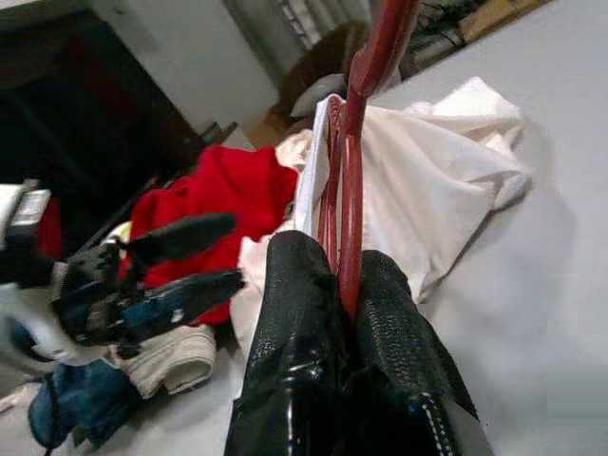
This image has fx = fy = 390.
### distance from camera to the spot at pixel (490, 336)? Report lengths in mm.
Approximately 212 millimeters.

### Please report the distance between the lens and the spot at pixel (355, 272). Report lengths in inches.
Approximately 2.8 inches.

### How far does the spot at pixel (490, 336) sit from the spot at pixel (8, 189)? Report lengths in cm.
Approximately 27.8 centimeters.

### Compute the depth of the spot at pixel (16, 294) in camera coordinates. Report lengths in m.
Approximately 0.205 meters.

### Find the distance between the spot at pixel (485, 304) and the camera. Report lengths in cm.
Approximately 22.9 centimeters.

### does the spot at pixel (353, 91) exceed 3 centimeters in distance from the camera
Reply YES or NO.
YES.

